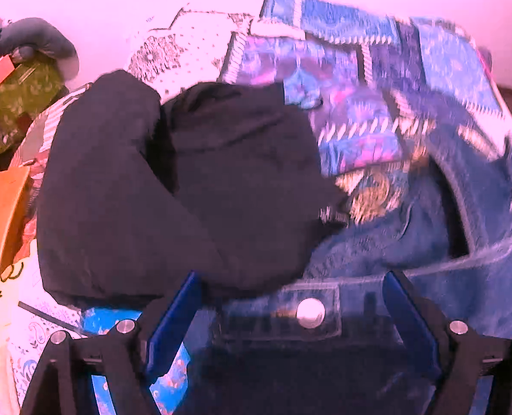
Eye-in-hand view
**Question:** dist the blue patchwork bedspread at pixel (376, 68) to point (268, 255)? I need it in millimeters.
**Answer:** 345 mm

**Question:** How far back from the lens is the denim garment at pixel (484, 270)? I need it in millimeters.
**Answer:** 105 mm

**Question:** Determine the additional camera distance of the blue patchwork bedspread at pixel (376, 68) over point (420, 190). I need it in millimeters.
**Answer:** 173 mm

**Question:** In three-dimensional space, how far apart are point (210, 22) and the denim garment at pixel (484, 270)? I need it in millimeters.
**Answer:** 434 mm

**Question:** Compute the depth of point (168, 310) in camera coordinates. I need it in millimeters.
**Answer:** 81 mm

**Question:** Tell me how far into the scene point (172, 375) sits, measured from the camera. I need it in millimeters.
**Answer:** 183 mm

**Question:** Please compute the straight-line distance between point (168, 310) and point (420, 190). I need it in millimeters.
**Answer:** 161 mm

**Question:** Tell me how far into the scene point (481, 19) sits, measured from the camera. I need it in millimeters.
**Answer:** 737 mm

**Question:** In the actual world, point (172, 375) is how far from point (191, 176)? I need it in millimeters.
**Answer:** 172 mm

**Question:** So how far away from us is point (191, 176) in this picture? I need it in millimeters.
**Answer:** 220 mm

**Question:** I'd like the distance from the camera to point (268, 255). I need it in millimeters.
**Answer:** 131 mm

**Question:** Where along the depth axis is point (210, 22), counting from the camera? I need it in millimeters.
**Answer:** 323 mm

